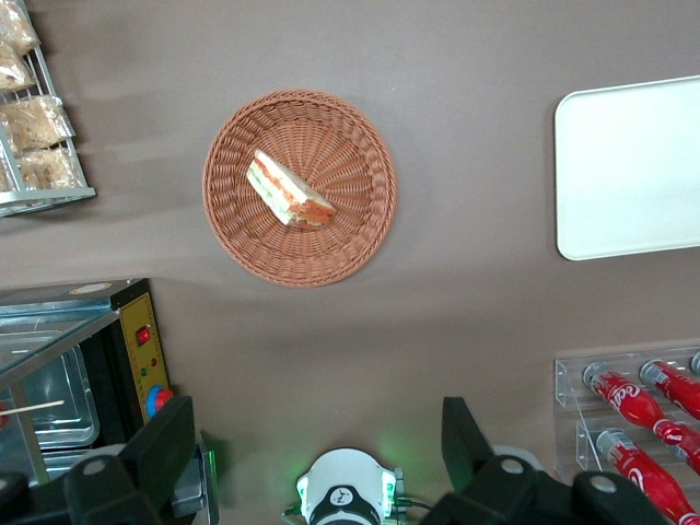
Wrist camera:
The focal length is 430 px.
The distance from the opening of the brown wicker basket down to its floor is 4.0 cm.
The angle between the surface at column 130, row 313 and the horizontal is 89 degrees.
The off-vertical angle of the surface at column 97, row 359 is 85 degrees.
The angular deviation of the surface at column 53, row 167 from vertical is 72 degrees.
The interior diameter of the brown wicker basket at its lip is 27.5 cm.
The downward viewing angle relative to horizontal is 78 degrees.
